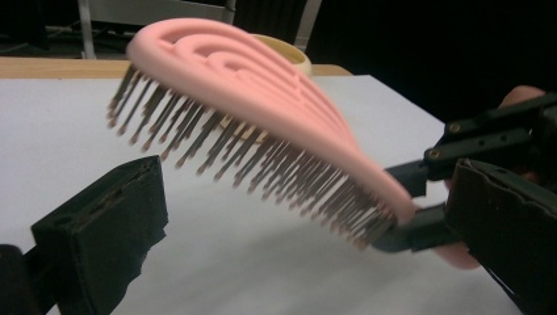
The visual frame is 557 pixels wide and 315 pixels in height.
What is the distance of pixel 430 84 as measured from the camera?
114.2cm

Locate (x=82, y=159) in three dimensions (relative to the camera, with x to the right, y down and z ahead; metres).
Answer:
(-0.172, 0.001, 0.249)

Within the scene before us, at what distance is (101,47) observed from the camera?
1.690 meters

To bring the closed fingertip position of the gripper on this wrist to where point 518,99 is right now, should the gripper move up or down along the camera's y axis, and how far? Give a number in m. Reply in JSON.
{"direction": "up", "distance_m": 0.043}

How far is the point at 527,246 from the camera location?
0.064 meters

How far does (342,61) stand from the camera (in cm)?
142.7

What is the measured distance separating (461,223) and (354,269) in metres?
0.175

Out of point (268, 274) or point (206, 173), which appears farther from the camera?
point (206, 173)

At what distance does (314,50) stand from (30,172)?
1.491m

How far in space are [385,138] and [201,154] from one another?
0.957ft

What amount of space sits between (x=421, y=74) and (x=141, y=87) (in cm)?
113.0

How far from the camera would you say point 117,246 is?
6.7 cm

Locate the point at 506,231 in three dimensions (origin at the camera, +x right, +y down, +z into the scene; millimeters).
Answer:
(55, 18, 69)

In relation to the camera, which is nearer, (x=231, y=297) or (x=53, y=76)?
(x=231, y=297)

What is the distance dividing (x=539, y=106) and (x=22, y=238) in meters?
0.314

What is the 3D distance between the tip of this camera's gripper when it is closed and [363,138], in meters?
0.337

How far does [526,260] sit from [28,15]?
1763mm

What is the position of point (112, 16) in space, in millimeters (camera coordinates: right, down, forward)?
(-842, -717, 1433)

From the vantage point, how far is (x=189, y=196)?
0.825 ft

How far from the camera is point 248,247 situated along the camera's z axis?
0.229 metres

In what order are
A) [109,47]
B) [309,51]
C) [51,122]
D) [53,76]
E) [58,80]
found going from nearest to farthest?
[51,122]
[58,80]
[53,76]
[309,51]
[109,47]

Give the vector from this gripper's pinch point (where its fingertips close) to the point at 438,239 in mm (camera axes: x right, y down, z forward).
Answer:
(66, 31, 21)

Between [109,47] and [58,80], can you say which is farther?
[109,47]

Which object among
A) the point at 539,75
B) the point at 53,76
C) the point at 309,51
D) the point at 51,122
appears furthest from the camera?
the point at 309,51

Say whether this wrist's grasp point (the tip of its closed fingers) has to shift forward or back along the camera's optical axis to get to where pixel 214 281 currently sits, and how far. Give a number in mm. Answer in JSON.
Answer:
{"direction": "forward", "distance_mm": 86}

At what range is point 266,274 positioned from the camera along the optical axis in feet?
0.704

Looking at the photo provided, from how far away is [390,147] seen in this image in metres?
0.430
